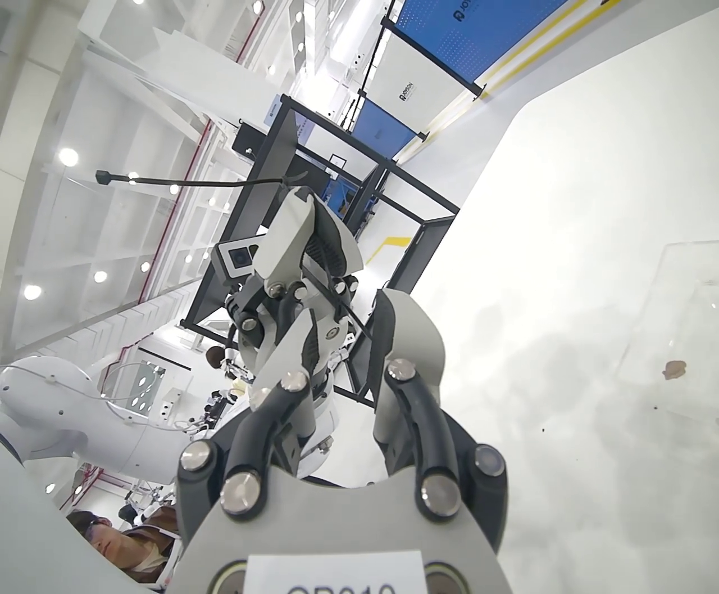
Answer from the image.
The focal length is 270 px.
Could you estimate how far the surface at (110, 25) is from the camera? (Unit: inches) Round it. 88 inches
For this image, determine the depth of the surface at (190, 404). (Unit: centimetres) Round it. 448 centimetres
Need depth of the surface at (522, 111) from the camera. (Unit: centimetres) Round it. 50 centimetres
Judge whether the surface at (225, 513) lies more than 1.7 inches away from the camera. yes
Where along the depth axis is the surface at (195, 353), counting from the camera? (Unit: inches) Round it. 185 inches
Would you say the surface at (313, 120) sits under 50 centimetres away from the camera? no
